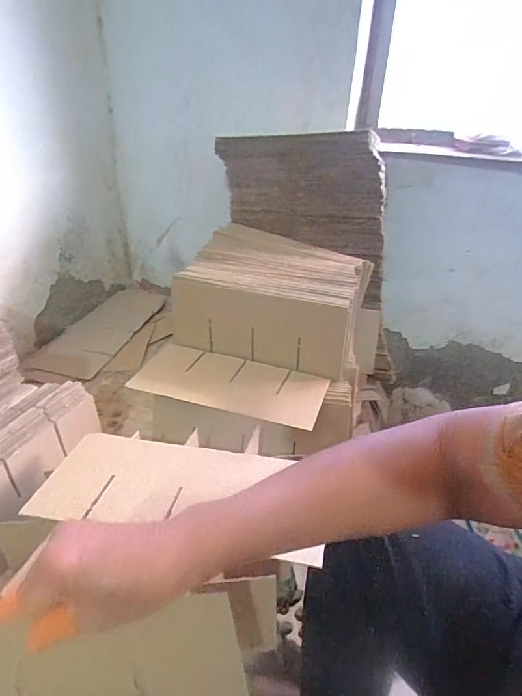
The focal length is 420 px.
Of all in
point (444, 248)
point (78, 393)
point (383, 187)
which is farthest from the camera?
point (444, 248)

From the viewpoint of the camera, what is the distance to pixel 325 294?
0.673m

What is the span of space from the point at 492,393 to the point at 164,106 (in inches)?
44.59

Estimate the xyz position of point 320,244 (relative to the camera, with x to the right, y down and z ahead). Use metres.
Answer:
(0.122, -0.211, 0.859)

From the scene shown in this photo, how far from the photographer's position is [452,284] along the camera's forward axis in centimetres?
95.9

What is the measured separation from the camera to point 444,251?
0.922 m

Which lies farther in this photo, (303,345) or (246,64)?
(246,64)

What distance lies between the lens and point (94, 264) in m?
1.120

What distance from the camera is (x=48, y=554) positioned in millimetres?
249

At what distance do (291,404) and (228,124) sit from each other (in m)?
0.870

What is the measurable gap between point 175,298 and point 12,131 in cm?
50.5

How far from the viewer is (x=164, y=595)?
0.852 ft

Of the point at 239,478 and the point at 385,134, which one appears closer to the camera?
the point at 239,478

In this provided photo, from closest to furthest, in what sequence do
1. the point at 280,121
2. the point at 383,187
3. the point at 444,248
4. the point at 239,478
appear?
the point at 239,478 < the point at 383,187 < the point at 444,248 < the point at 280,121

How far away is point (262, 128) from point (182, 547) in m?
1.123

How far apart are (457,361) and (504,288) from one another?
0.657 feet

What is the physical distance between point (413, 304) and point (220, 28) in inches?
27.40

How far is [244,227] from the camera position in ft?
2.935

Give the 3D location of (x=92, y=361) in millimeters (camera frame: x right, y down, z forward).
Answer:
(-379, 32, 948)

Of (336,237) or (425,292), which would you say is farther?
(425,292)

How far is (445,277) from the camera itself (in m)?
0.957

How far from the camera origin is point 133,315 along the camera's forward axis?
3.581 feet

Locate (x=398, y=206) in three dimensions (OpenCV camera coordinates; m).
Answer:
(0.290, -0.298, 0.886)
